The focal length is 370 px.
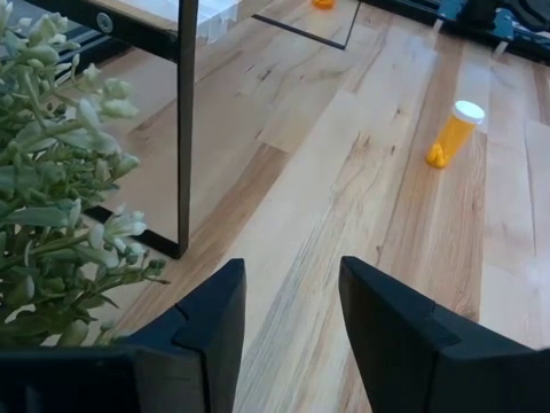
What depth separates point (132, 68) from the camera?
0.384 m

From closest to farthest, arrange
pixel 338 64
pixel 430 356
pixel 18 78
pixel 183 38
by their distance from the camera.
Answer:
pixel 430 356 < pixel 18 78 < pixel 183 38 < pixel 338 64

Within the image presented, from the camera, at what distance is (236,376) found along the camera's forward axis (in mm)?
89

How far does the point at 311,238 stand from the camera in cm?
27.9

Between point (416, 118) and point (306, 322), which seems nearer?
point (306, 322)

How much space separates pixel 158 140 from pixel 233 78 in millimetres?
135

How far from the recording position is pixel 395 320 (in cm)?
7.2

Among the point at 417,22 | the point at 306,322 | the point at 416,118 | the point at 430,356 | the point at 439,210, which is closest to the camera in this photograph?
the point at 430,356

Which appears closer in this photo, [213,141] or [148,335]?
[148,335]

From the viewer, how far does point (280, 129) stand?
36.3 centimetres

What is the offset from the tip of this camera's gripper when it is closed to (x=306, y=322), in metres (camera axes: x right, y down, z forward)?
(0.014, 0.052, 0.122)

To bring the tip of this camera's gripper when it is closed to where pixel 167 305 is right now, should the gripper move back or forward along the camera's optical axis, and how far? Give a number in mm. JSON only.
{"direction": "forward", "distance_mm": 111}

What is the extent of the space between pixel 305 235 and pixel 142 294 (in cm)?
12.2

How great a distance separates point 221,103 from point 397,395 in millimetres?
340

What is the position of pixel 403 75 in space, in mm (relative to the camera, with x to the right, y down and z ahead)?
(170, -174, 499)

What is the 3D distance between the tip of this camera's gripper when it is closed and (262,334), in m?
0.125

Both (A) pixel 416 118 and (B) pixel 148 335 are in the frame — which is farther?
(A) pixel 416 118

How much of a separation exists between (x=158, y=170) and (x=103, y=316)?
127 mm

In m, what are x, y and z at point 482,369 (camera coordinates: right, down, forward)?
(0.027, 0.021, 0.049)

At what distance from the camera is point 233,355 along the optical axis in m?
0.083

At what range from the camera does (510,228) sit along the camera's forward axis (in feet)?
1.090

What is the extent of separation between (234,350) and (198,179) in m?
0.224

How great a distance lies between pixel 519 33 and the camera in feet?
2.052

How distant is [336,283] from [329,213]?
2.54 inches

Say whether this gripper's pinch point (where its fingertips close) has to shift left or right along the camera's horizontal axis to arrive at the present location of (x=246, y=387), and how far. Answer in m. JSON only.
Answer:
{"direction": "left", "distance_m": 0.020}

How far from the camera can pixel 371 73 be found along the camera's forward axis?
0.483 meters

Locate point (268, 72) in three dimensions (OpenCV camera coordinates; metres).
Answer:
(-0.008, -0.155, 0.433)
